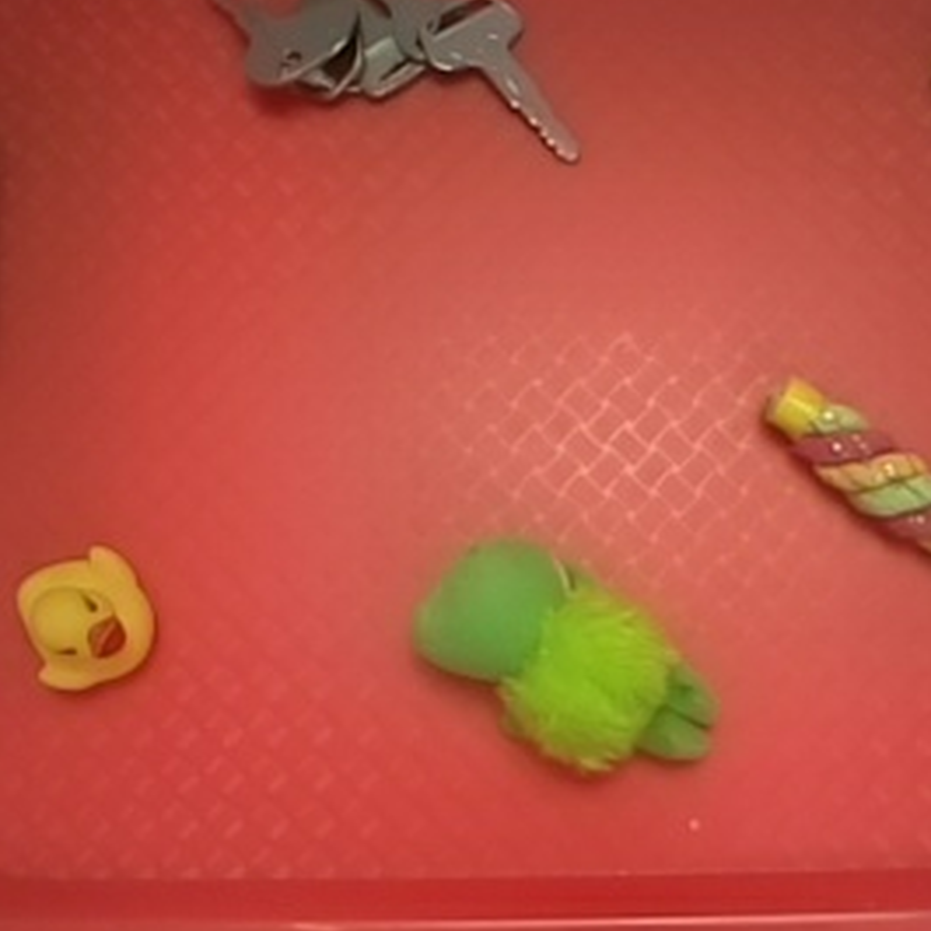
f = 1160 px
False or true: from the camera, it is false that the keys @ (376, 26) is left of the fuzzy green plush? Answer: false
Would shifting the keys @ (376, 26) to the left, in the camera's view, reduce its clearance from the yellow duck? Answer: yes
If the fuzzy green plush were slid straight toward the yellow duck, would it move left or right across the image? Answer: left
